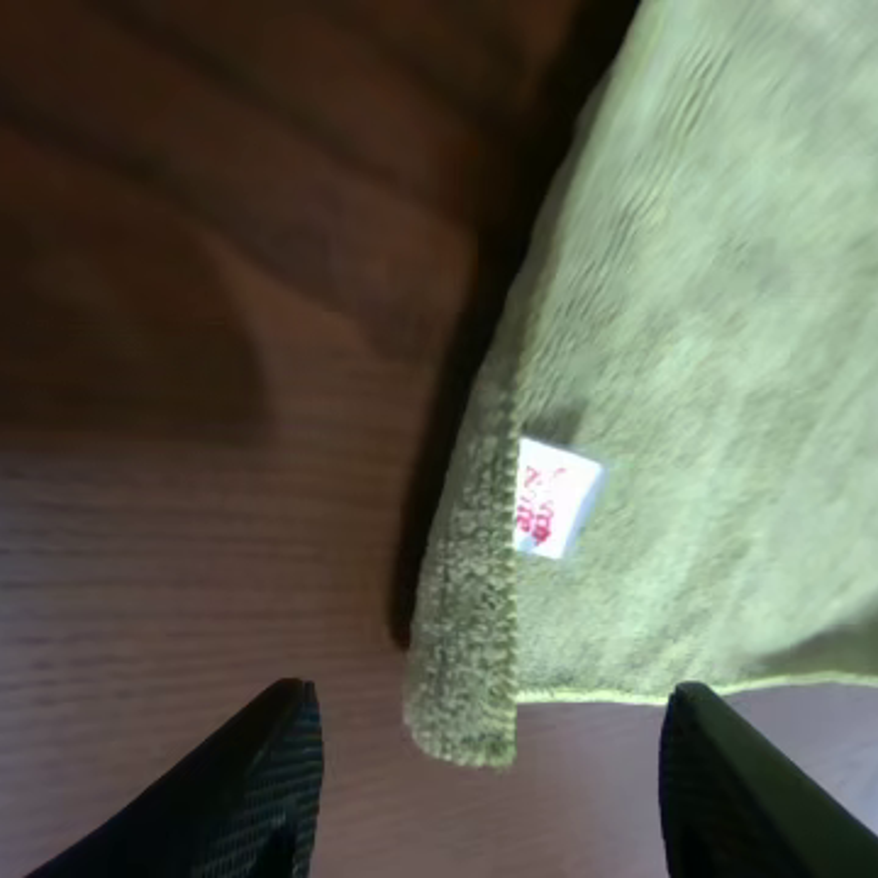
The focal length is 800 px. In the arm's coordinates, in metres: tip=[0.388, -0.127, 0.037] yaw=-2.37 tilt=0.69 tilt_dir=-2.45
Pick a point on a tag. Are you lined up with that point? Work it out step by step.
Tag: pixel (557, 474)
Spot straight below the gripper: (286, 533)
Offset right in the image ≈ 0.055 m
Offset up in the image ≈ -0.007 m, ignoring height (the point only appears above the landing spot because of the viewpoint)
Image right, in the arm's axes = (cos(yaw), sin(yaw)) = (cos(-2.37), sin(-2.37)) = (-0.717, -0.697)
Image up, in the arm's axes = (-sin(yaw), cos(yaw)) = (0.697, -0.717)
Move = offset right · image right + offset up · image up = 0.055 · (-0.717, -0.697) + (-0.007) · (0.697, -0.717) = (-0.044, -0.033) m
New position = tip + move = (0.388, -0.127) + (-0.044, -0.033) = (0.344, -0.160) m
Distance to move = √((-0.044)² + (-0.033)²) = 0.055 m
Lined up (within 0.02 m)? 0.055 ≥ 0.02, so no
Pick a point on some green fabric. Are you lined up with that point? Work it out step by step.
Green fabric: pixel (871, 186)
Spot straight below the gripper: (286, 533)
Offset right in the image ≈ 0.154 m
Offset up in the image ≈ 0.037 m
Image right, in the arm's axes = (cos(yaw), sin(yaw)) = (cos(-2.37), sin(-2.37)) = (-0.717, -0.697)
Image up, in the arm's axes = (-sin(yaw), cos(yaw)) = (0.697, -0.717)
Move = offset right · image right + offset up · image up = 0.154 · (-0.717, -0.697) + 0.037 · (0.697, -0.717) = (-0.085, -0.134) m
New position = tip + move = (0.388, -0.127) + (-0.085, -0.134) = (0.303, -0.261) m
Distance to move = √((-0.085)² + (-0.134)²) = 0.159 m
Lined up (within 0.02 m)? 0.159 ≥ 0.02, so no
